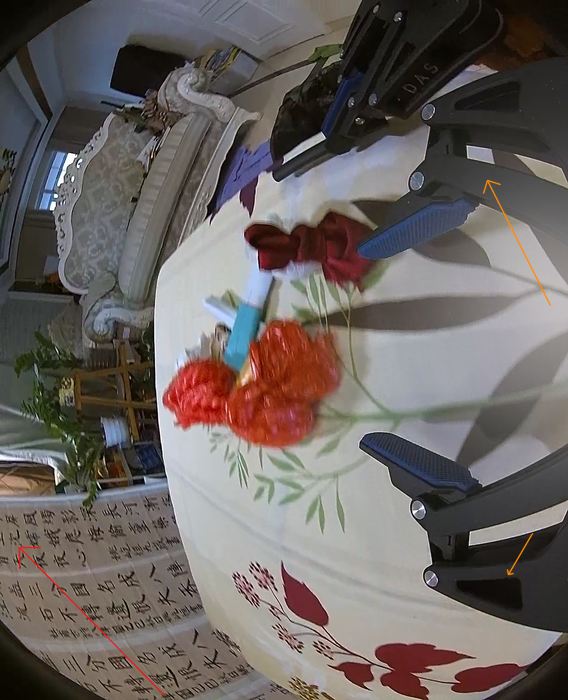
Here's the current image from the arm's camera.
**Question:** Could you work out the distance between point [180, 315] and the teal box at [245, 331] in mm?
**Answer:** 161

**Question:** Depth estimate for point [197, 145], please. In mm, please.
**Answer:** 1188

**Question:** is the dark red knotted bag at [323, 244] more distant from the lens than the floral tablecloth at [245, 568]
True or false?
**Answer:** false

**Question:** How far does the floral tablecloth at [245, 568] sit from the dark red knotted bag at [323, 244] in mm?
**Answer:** 321

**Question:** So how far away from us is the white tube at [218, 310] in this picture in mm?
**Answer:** 223

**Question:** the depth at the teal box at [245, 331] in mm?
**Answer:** 197

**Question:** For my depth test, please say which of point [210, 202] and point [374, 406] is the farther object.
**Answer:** point [210, 202]

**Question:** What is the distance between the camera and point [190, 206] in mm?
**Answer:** 1402

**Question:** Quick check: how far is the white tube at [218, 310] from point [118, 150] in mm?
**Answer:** 2235

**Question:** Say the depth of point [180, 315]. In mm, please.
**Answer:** 315

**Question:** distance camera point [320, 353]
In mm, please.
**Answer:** 145

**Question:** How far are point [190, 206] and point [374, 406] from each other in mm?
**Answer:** 1688

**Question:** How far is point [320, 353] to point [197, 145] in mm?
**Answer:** 1692

